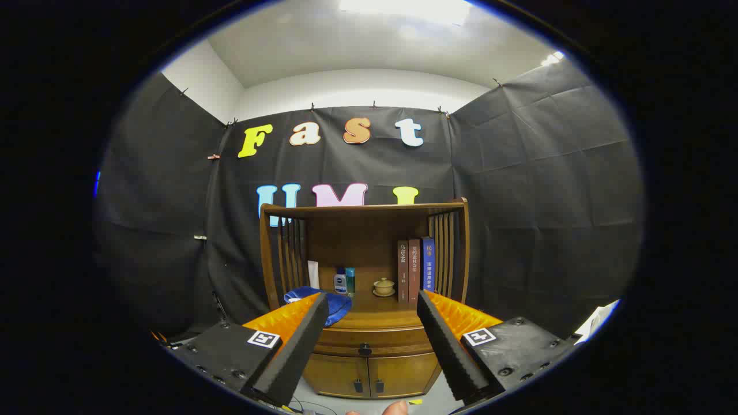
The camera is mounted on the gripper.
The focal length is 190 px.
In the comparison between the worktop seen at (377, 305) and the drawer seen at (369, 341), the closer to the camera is the drawer.
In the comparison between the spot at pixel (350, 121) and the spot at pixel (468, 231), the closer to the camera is the spot at pixel (468, 231).
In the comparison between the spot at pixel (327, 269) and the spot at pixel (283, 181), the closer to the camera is the spot at pixel (327, 269).
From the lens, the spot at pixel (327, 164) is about 119 cm away.
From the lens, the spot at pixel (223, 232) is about 107 cm away.
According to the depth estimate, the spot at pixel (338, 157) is 120 cm from the camera.
